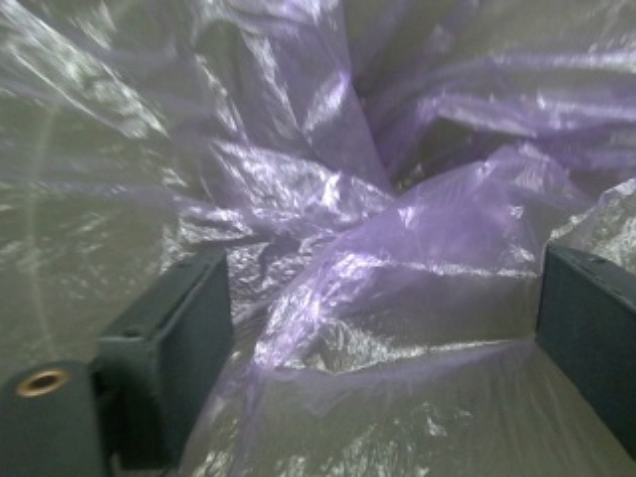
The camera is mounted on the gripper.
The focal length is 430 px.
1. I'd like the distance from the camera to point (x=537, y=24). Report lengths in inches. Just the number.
6
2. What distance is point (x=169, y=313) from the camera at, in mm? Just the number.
72
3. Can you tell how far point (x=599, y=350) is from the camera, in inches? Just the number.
3
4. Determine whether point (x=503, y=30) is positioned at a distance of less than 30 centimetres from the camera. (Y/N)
Y
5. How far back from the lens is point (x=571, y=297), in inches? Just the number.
3
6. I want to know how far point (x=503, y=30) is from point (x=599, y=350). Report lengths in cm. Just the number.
12
